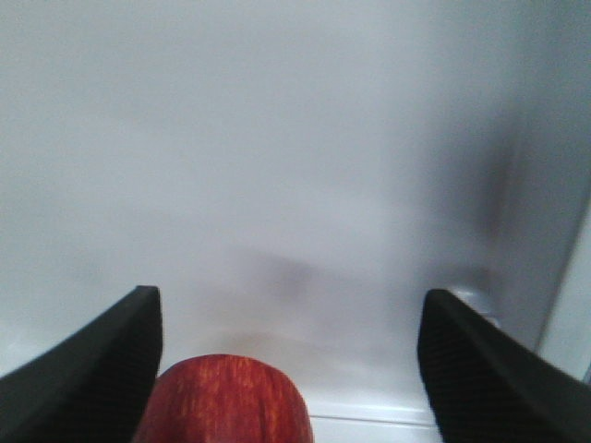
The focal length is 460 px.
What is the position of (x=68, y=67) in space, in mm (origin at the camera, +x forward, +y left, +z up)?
(163, 82, 50)

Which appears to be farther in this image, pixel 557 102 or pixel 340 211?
pixel 340 211

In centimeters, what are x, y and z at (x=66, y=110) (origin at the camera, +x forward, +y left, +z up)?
(17.1, 8.6, 3.7)

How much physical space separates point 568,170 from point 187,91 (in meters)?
0.129

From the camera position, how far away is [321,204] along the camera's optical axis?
0.591 feet

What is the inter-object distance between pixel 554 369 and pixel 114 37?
15.9 centimetres

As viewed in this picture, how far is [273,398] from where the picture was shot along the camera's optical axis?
171 mm

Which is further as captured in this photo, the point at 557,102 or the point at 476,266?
the point at 476,266

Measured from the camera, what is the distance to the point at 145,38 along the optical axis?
156 mm

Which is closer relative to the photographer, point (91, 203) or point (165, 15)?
point (165, 15)

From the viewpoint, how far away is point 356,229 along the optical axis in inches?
7.25

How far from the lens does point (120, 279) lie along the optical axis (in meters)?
0.204

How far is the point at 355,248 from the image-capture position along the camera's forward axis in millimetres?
188

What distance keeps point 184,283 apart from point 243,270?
0.092ft

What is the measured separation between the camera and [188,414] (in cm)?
15.9

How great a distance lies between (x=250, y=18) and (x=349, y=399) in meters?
0.175

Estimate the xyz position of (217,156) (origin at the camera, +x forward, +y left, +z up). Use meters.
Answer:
(0.174, 0.031, 0.020)

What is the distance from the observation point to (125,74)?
16.3 cm

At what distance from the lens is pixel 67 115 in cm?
17.2

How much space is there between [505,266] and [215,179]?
12.0 centimetres

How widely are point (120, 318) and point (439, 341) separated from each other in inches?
2.85
